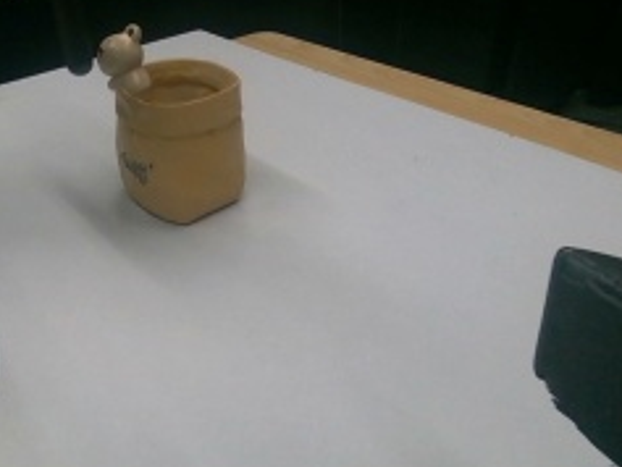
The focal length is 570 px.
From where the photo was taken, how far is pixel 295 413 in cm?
23.0

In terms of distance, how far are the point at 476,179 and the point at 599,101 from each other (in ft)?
4.738

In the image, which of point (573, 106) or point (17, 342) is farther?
point (573, 106)

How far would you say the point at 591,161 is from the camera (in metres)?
0.448

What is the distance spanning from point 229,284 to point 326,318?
2.11 inches

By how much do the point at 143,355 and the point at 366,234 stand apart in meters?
0.146

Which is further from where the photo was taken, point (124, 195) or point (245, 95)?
point (245, 95)

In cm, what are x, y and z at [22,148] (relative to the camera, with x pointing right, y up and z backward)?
(-22.3, 6.7, -41.1)

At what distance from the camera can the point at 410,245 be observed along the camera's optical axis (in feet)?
1.075

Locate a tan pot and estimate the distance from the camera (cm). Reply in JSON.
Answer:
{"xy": [179, 142], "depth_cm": 30.6}

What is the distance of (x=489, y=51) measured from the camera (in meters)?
1.475

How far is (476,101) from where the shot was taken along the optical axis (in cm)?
53.8

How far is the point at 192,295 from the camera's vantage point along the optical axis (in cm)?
28.5

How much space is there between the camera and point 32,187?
0.363 meters

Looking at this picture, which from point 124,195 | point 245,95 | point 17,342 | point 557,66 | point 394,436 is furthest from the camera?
point 557,66

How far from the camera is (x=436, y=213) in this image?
35.3 centimetres

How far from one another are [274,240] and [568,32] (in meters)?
1.427

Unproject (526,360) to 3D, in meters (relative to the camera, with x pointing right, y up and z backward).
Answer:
(0.090, -0.054, -0.261)
